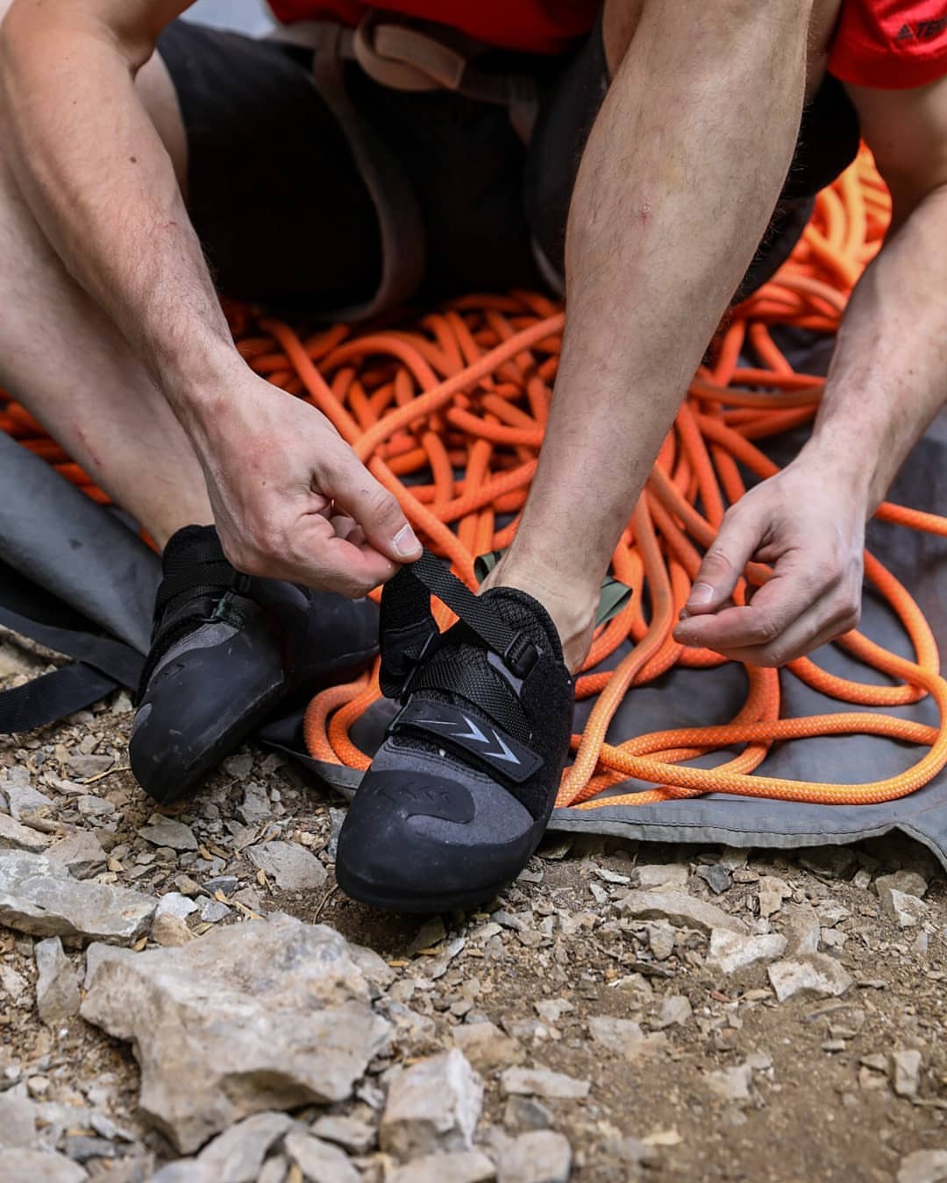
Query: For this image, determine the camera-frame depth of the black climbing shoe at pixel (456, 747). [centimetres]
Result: 85.5 cm
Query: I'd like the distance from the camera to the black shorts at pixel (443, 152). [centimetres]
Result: 121.4 cm
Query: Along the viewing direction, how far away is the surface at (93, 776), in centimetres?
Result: 96.3 cm
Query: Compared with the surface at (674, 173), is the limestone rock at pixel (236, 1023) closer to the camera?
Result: Yes
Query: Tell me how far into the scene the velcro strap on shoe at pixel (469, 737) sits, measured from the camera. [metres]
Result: 0.857 m
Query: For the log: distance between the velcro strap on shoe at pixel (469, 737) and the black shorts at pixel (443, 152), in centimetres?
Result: 52.9 cm
